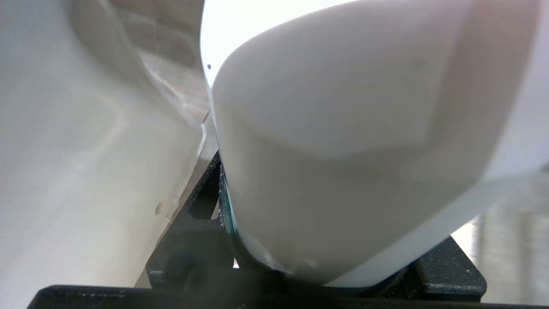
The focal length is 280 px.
depth to the surface at (494, 281):
14 inches
the surface at (497, 287) distance to camera:
13 inches
camera-to-surface at (500, 278) distance:
14 inches
